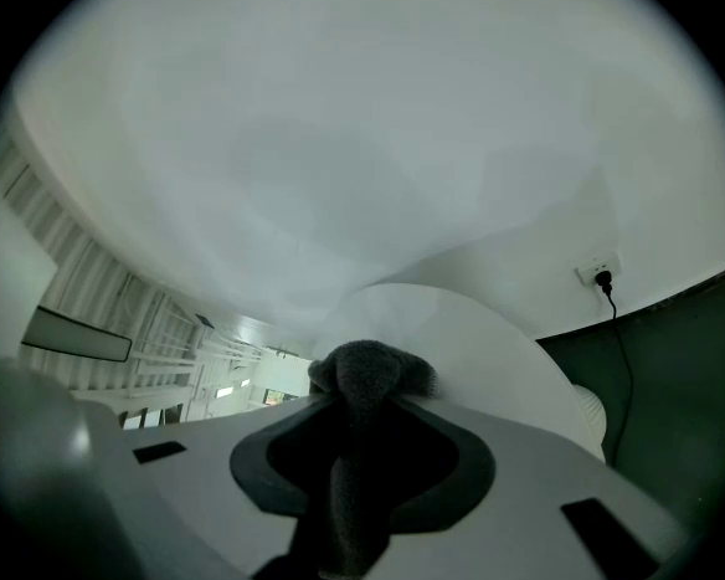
- Estimate the distance from the camera to the dark grey cloth at (369, 369).
A: 0.095 m
B: 0.044 m
- A: 0.095 m
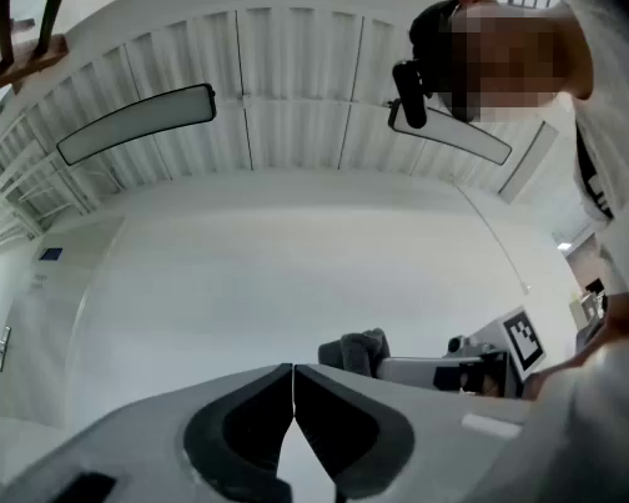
- Estimate the distance from the camera to the spot at (151, 124).
A: 0.467 m
B: 0.767 m
- B: 0.767 m
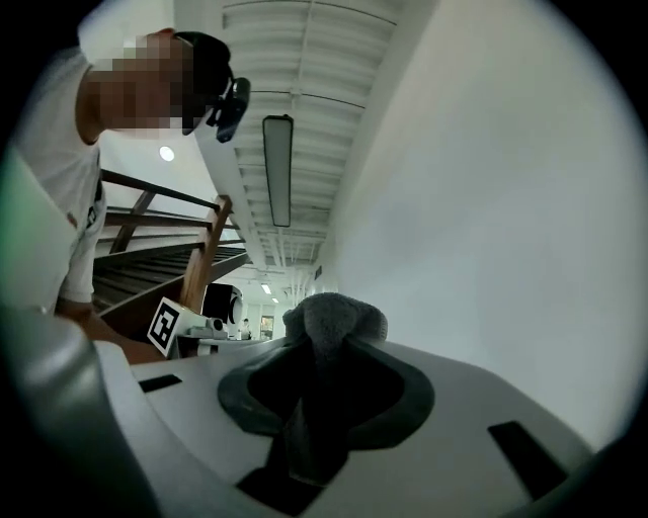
- Estimate the distance from the camera to the cloth at (330, 325).
A: 0.042 m
B: 0.063 m
C: 0.095 m
D: 0.028 m
- C: 0.095 m
